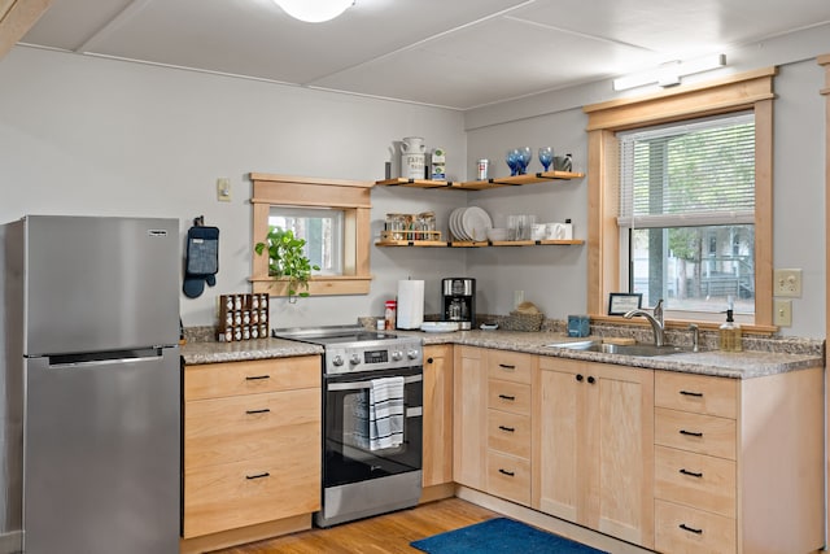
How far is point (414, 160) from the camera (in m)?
4.79
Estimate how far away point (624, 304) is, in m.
4.28
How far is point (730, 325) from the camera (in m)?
3.64
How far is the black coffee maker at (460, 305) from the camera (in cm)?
490.6
